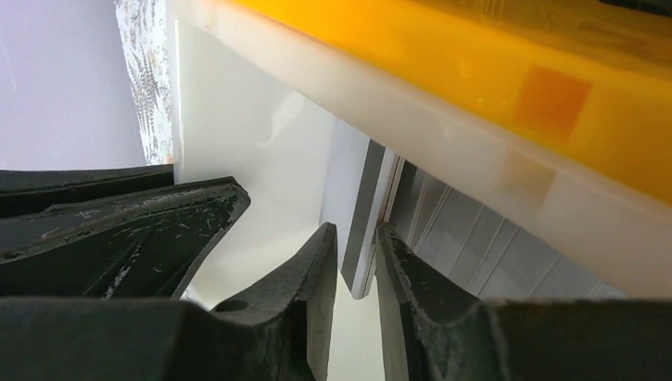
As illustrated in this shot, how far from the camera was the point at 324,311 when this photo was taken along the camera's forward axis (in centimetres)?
10.5

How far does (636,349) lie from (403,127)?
0.051 metres

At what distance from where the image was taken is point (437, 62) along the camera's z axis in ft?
0.209

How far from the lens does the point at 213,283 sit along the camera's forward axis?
18.3 cm

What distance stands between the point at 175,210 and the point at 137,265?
0.023 m

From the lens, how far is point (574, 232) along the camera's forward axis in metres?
0.059

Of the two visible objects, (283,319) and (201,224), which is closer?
(283,319)

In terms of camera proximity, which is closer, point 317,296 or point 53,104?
point 317,296

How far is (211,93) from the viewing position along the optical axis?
137 millimetres

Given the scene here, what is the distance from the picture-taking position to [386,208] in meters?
0.162

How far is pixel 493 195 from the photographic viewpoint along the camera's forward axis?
66mm

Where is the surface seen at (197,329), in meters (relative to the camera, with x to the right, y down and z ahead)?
(-0.012, 0.012, 0.035)

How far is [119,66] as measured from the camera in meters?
0.601

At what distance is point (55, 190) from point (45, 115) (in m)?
0.522

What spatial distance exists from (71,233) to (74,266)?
13 millimetres

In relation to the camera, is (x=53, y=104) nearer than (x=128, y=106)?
Yes

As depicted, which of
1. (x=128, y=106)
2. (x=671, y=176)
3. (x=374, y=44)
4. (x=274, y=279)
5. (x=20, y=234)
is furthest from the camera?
(x=128, y=106)

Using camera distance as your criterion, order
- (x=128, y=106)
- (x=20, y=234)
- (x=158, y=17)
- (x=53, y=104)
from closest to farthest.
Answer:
(x=20, y=234)
(x=158, y=17)
(x=53, y=104)
(x=128, y=106)

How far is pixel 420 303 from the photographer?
0.075 m

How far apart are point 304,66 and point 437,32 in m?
0.034

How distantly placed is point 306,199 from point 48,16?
22.27 inches

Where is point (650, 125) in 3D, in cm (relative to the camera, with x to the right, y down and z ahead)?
(3.9, -0.8, 4.7)

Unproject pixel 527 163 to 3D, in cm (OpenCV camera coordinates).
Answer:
(3.0, -0.4, 6.0)
